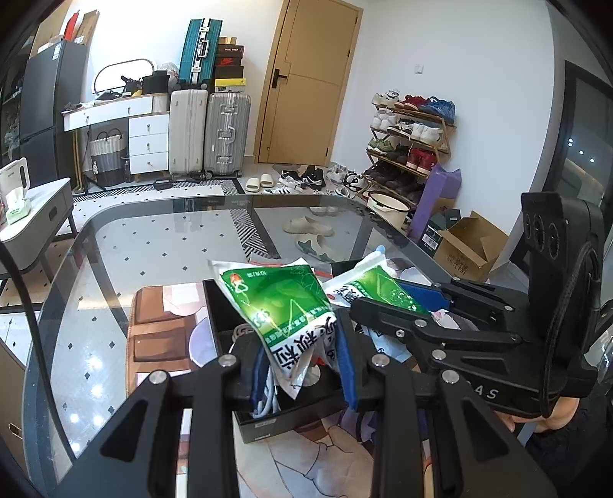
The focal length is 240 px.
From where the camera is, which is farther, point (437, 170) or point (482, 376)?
point (437, 170)

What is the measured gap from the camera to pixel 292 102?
2.091 meters

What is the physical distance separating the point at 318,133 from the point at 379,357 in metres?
2.753

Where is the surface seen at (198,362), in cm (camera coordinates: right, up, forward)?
(-10.0, -10.0, 18.7)

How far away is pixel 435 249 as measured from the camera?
1331mm

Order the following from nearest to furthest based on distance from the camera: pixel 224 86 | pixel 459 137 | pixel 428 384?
pixel 428 384, pixel 459 137, pixel 224 86

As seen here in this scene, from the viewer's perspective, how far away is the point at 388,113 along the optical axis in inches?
59.62

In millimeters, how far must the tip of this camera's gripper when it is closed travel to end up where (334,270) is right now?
108

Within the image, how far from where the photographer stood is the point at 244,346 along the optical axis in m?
0.088

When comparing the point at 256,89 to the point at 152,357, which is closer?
the point at 152,357

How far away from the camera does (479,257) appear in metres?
1.032

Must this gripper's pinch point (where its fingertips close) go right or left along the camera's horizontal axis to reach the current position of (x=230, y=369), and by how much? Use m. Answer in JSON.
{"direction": "left", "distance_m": 0.027}

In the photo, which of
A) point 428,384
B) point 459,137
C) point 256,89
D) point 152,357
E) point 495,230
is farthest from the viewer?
point 256,89

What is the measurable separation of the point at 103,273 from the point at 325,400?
1.078 feet

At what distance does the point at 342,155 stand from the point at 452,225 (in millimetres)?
1675

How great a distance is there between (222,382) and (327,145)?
9.365 feet

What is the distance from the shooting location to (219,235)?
0.379m

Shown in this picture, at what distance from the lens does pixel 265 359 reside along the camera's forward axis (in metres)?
0.086

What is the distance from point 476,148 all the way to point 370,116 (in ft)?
3.861

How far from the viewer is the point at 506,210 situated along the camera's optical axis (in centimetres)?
106.7

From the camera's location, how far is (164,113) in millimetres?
1314

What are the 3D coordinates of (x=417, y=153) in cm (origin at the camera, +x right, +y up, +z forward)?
(77.8, 70.4, 139.4)

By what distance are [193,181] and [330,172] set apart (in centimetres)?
129.7

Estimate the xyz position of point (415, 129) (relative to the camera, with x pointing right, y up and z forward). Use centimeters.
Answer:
(75.2, 86.1, 132.1)

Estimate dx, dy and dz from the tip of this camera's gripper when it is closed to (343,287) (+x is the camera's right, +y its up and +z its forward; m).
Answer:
(0.026, 0.012, 0.028)

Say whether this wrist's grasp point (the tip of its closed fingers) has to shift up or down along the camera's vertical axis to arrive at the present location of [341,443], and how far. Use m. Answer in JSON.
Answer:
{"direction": "down", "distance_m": 0.122}

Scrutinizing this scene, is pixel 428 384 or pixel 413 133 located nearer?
pixel 428 384
